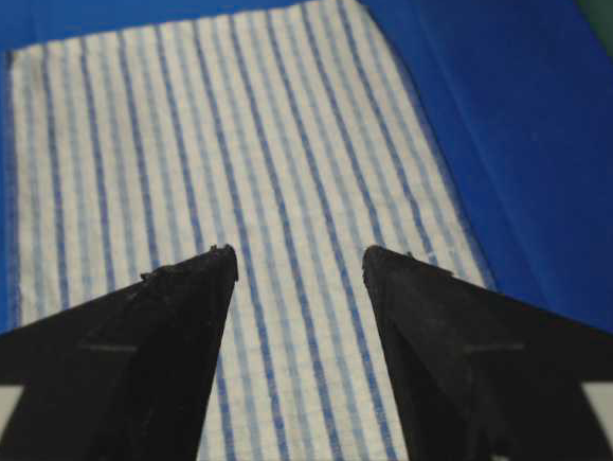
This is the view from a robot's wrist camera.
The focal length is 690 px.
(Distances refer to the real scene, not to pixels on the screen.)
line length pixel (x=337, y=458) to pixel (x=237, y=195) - 157 mm
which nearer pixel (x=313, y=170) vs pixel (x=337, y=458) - pixel (x=337, y=458)
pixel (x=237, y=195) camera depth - 401 mm
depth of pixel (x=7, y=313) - 370 mm
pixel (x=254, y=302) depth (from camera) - 379 mm
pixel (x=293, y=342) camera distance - 368 mm
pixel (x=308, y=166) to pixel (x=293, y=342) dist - 107 mm
